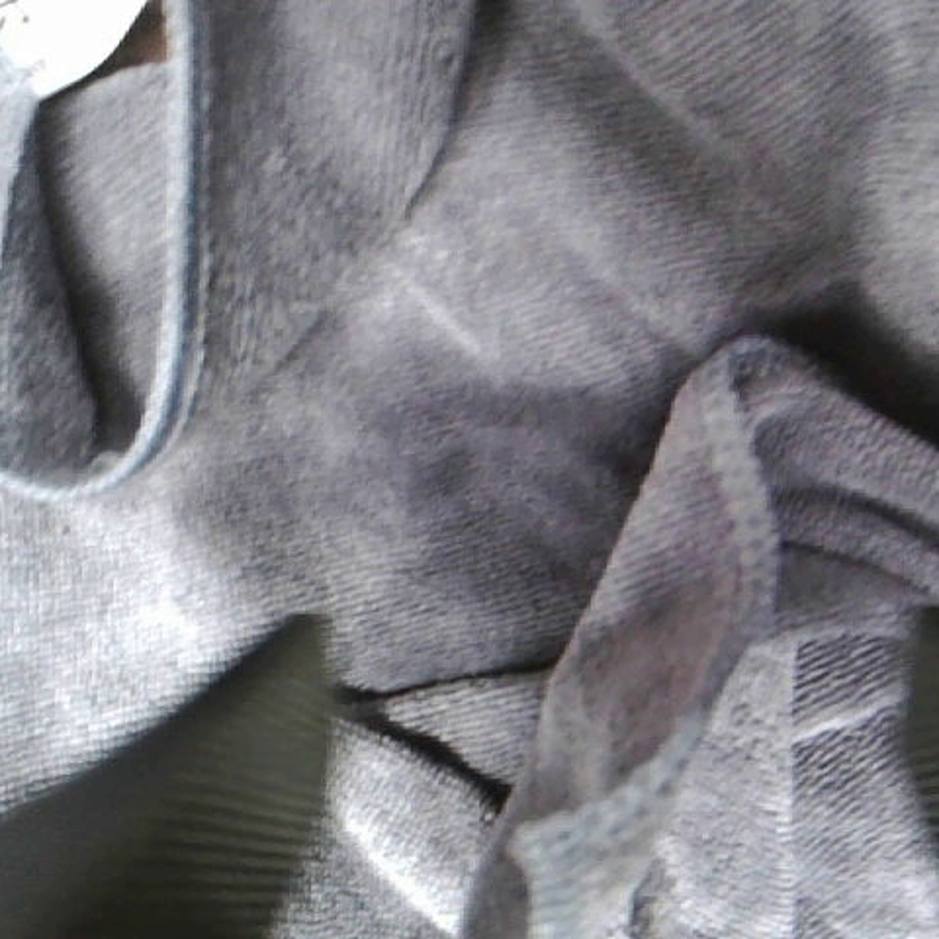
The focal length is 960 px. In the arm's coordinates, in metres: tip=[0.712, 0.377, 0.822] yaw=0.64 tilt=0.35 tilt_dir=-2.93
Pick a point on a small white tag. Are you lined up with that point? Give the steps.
Small white tag: pixel (55, 40)
Spot straight below the gripper: (613, 680)
Offset right in the image ~ -0.083 m
Offset up in the image ~ 0.078 m
Image right, in the arm's axes = (cos(yaw), sin(yaw)) = (cos(0.64), sin(0.64)) = (0.802, 0.597)
Image up, in the arm's axes = (-sin(yaw), cos(yaw)) = (-0.597, 0.802)
Move = offset right * image right + offset up * image up = -0.083 * (0.802, 0.597) + 0.078 * (-0.597, 0.802) = (-0.113, 0.013) m
New position = tip + move = (0.712, 0.377) + (-0.113, 0.013) = (0.599, 0.390) m
Distance to move = sqrt((-0.113)**2 + 0.013**2) = 0.114 m
Lined up (within 0.02 m)? 0.114 >= 0.02, so no
